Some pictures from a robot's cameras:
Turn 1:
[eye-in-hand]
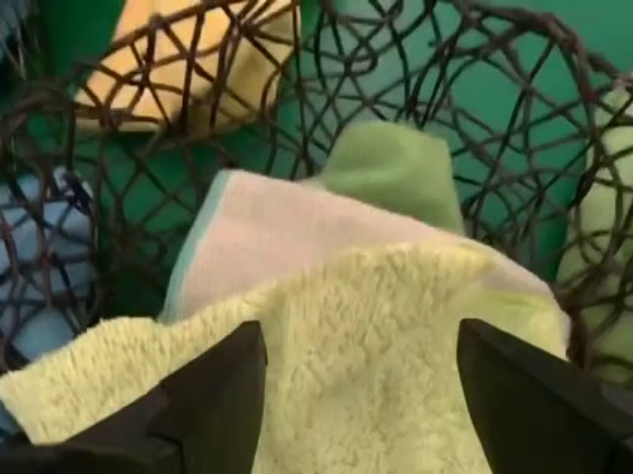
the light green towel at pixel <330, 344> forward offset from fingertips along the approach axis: 2.9 centimetres
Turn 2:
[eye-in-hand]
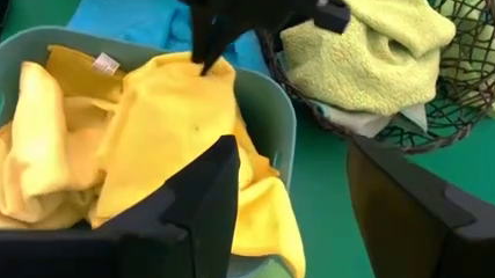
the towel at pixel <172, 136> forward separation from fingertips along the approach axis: 16.3 centimetres
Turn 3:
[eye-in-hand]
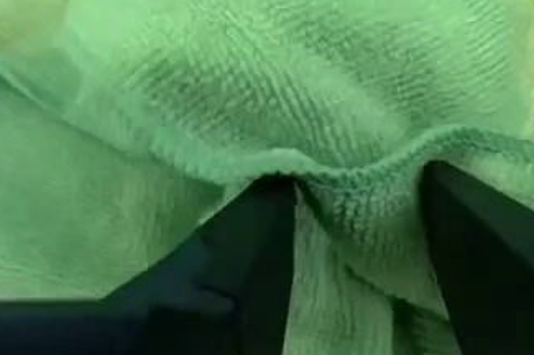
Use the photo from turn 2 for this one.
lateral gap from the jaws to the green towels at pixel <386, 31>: right 12.6 centimetres
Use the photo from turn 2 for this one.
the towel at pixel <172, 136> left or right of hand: left
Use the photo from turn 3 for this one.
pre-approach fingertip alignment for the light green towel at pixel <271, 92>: left 1.7 centimetres, then up 2.2 centimetres
